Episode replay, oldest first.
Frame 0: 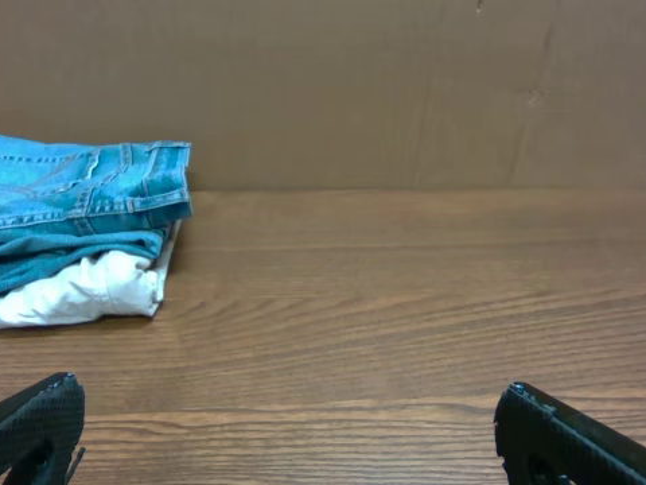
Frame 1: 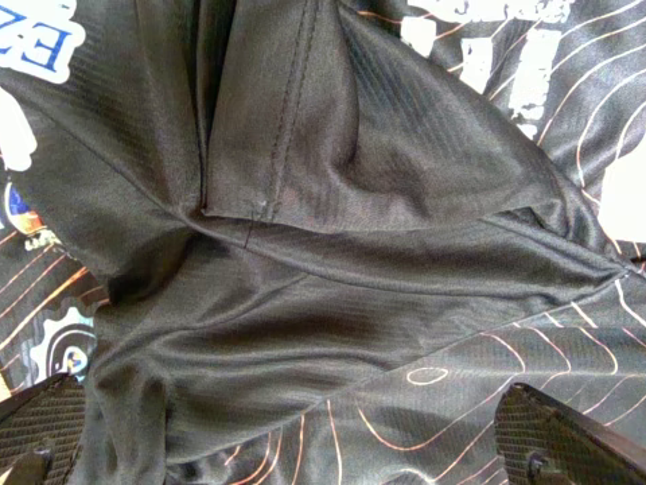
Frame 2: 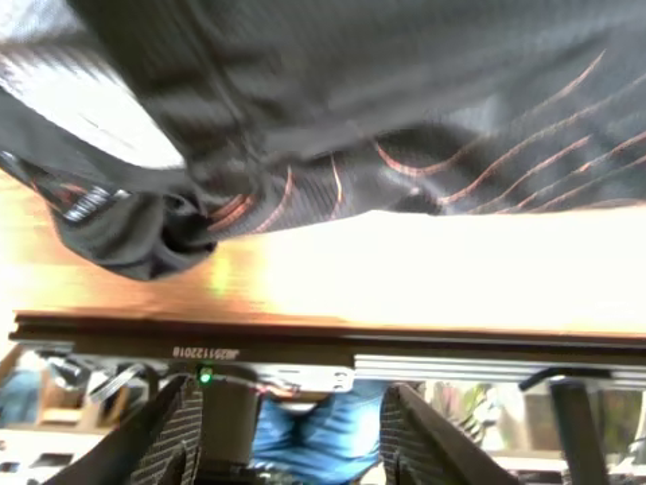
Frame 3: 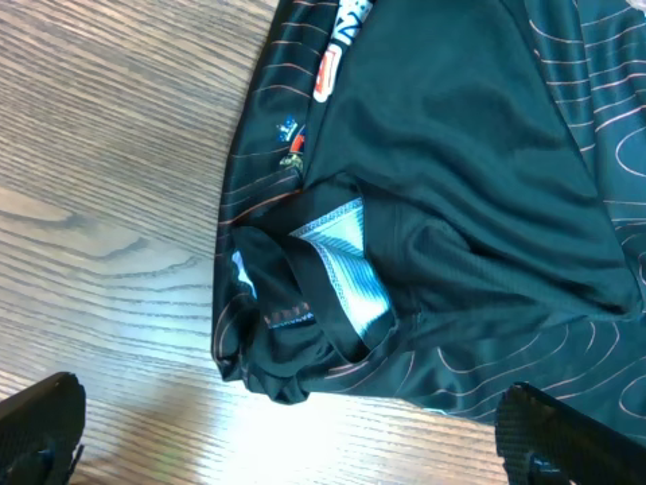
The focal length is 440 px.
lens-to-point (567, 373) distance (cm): 28
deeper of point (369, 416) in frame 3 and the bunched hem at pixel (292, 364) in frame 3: point (369, 416) in frame 3
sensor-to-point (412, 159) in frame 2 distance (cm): 14
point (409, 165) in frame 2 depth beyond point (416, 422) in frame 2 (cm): 7
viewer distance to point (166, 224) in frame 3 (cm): 24
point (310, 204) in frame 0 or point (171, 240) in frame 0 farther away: point (310, 204) in frame 0
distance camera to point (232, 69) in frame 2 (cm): 10
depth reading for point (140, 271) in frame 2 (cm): 16
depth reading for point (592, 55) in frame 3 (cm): 22
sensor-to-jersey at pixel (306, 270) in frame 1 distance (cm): 15
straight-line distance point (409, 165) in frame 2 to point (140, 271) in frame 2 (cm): 11
